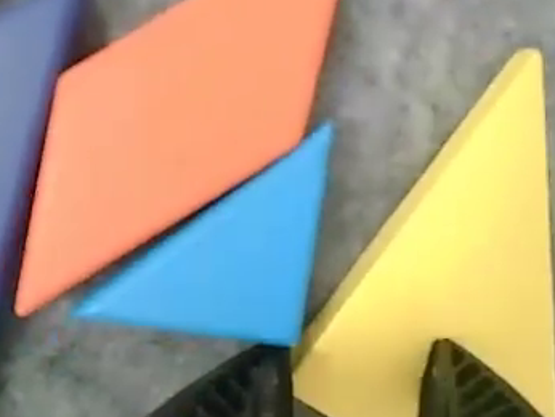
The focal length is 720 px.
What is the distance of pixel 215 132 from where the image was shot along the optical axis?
10.8 cm

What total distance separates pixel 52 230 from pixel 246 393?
0.120 feet

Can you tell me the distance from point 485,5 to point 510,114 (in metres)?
0.018

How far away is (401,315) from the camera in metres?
0.121

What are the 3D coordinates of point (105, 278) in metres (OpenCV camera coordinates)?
(-0.027, 0.011, 0.118)

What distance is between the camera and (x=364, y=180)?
0.395ft

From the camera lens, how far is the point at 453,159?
0.117m

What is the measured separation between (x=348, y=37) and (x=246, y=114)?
0.073 ft

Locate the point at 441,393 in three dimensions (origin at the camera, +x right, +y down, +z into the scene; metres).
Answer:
(0.025, 0.029, 0.109)

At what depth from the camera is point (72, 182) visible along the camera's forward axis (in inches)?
4.19

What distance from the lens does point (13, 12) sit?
10.2 centimetres

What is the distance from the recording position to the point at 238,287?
4.40 inches

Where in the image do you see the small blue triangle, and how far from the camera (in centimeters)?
(220, 260), 11.1 centimeters

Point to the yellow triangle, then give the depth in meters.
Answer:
(461, 249), 0.120 meters

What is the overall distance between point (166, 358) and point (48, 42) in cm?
5.2

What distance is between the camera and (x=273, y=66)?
0.107m
